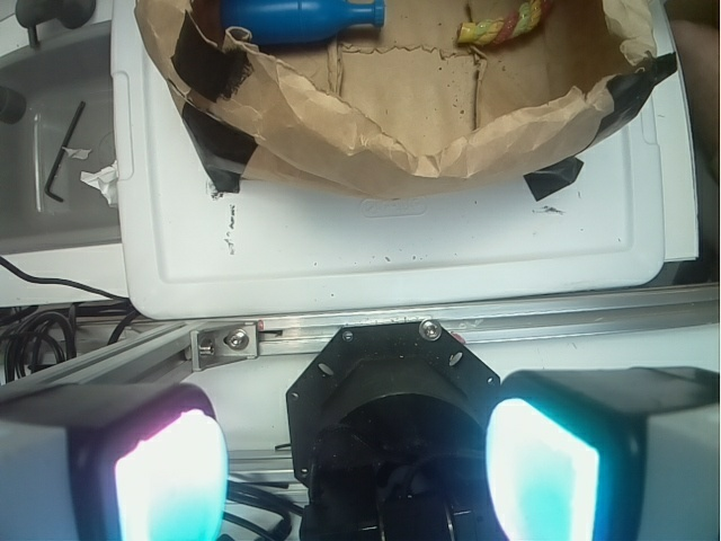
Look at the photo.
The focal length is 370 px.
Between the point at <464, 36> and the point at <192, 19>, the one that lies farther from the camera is the point at <464, 36>.
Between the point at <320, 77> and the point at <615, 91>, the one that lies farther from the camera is the point at <320, 77>.
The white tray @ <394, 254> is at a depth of 275 mm.
